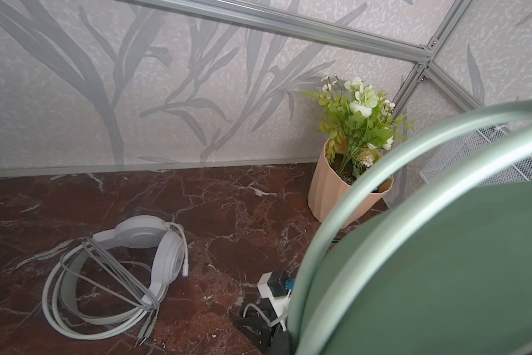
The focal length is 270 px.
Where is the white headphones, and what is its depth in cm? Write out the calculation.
Location: (144, 231)
Edges: (73, 249), (159, 304)
Size in pixels = sqrt((159 - 73)^2 + (304 - 249)^2) = 102 px
Real size ≈ 18.3 cm
Distance = focal length * real size / size in pixels = 270 * 18.3 / 102 = 48.4 cm
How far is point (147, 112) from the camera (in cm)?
62.5
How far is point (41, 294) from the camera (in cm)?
46.9
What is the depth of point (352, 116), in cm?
60.6
